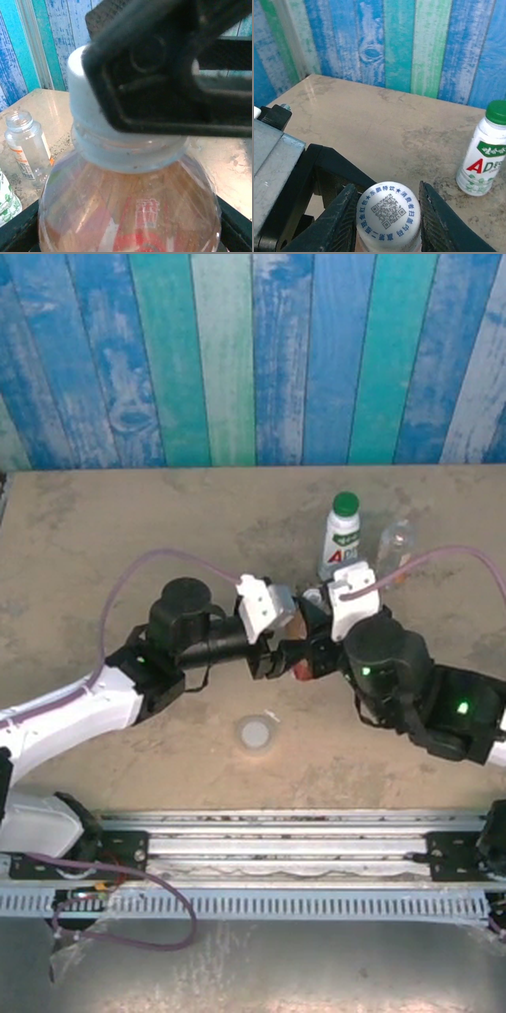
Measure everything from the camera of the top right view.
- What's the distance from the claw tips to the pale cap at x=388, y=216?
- around 1.2 cm
